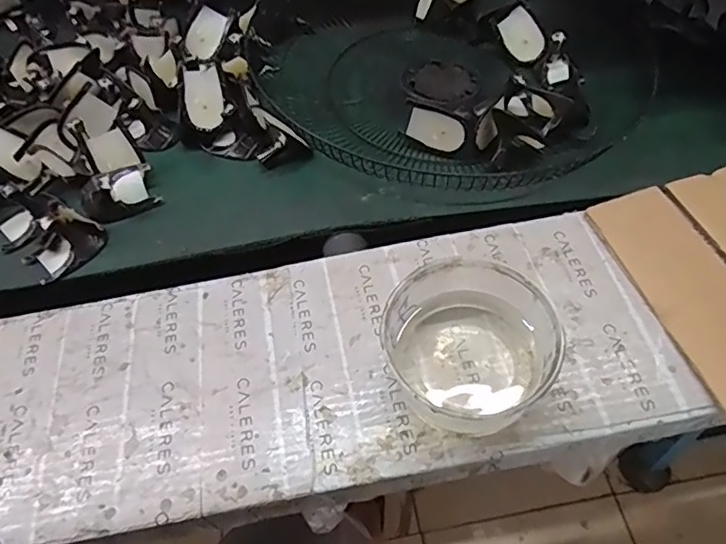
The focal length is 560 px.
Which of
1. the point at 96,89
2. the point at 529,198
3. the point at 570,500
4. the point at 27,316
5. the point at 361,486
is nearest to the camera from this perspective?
the point at 361,486

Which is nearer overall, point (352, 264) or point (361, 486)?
point (361, 486)

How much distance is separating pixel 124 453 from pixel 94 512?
0.041m

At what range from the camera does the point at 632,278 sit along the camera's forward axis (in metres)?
0.454

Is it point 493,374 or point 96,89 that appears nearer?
point 493,374

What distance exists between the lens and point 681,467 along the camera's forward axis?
1.136 meters

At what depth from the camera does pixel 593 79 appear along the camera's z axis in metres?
0.648

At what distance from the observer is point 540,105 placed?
0.611 m

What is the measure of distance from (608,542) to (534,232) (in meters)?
0.864

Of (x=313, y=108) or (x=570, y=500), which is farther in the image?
(x=570, y=500)

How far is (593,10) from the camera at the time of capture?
664mm

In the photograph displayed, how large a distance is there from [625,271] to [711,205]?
0.340 feet

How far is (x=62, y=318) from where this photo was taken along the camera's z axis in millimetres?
481

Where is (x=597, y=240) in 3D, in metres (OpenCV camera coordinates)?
(0.199, -0.027, 0.477)

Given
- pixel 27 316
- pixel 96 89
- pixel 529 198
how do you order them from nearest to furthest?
pixel 27 316, pixel 529 198, pixel 96 89

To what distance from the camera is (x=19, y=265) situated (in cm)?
53.9

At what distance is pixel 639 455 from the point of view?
43.04 inches

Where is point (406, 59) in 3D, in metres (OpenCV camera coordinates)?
(0.053, -0.260, 0.685)

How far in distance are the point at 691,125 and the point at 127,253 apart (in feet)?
2.064

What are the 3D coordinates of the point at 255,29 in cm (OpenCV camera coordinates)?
(-13.0, -29.3, 67.9)

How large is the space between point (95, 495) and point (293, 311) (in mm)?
193

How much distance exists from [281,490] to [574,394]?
0.709 feet

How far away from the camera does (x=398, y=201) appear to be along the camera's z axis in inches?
21.88
